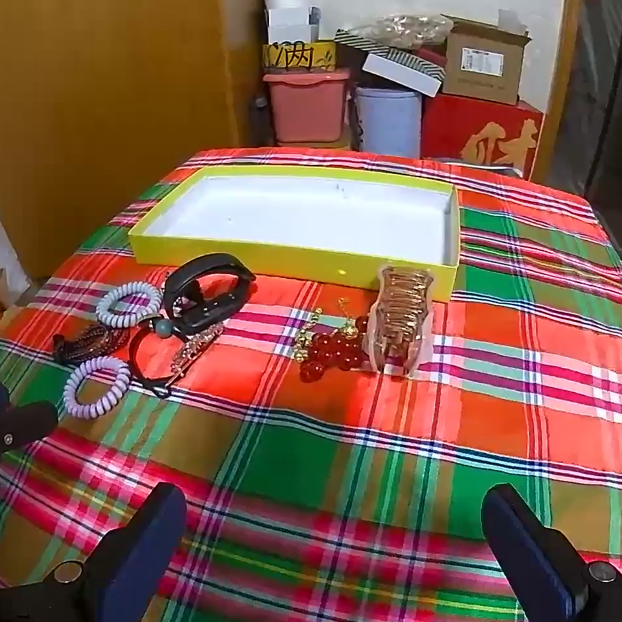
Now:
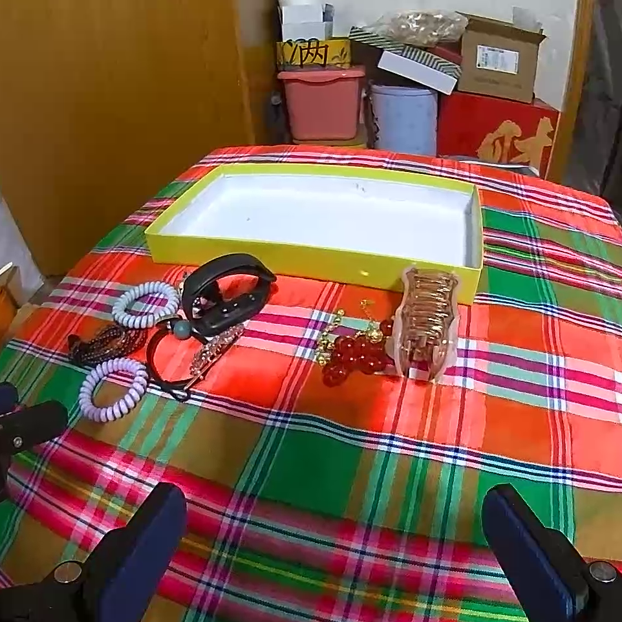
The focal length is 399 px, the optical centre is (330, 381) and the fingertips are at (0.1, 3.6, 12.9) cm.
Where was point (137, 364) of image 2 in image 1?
[119, 363]
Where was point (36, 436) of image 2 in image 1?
[28, 434]
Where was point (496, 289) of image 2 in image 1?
[473, 287]
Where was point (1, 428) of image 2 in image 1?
out of view
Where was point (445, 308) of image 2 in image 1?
[420, 304]
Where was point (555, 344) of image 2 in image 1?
[531, 340]
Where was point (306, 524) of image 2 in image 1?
[283, 516]
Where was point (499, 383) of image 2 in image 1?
[475, 379]
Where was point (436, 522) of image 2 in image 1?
[411, 514]
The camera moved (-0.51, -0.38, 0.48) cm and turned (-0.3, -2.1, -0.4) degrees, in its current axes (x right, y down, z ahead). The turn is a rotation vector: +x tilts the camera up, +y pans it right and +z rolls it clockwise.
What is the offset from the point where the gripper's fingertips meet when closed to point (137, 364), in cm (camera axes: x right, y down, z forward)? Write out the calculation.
Match in image 1: (119, 363)
Lens distortion: too large to triangulate
Depth ≈ 24.3 cm
Right of the camera ≈ -12.8 cm
Down from the camera ≈ -1.1 cm
From the fingertips = (right, down, depth) − fingertips = (-12.8, -1.1, 24.3) − (0.1, 3.6, 12.9) = (-12.9, -4.7, 11.4) cm
If I closed now, would that point be between the fingertips? no
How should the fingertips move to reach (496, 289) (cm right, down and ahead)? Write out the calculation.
Match in image 1: (473, 287)
Lens distortion: too large to triangulate
Depth ≈ 28.6 cm
Right of the camera ≈ 12.9 cm
Down from the camera ≈ -7.2 cm
From the fingertips = (right, down, depth) − fingertips = (12.9, -7.2, 28.6) − (0.1, 3.6, 12.9) = (12.8, -10.8, 15.7) cm
If I closed now, would that point be between the fingertips? no
